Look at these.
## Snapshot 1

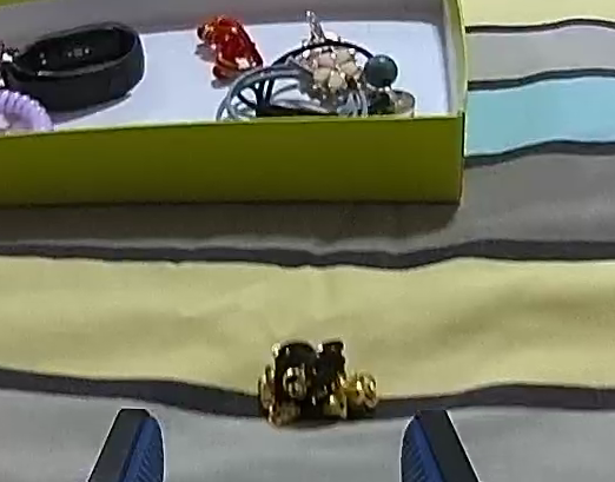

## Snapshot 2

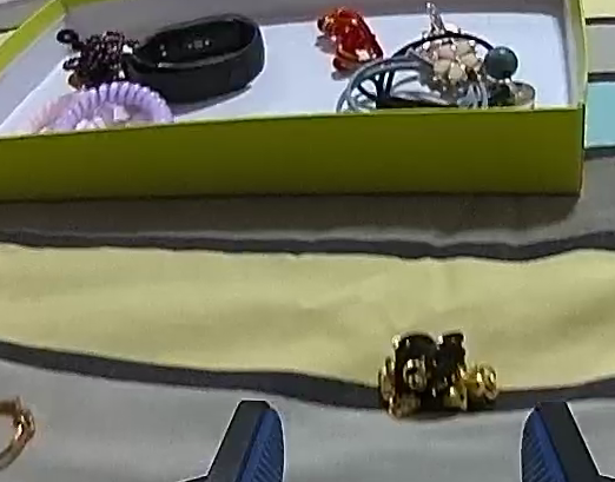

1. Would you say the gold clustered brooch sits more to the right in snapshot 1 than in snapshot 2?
no
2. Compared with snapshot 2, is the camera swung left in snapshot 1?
no
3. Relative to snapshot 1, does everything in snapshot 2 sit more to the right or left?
right
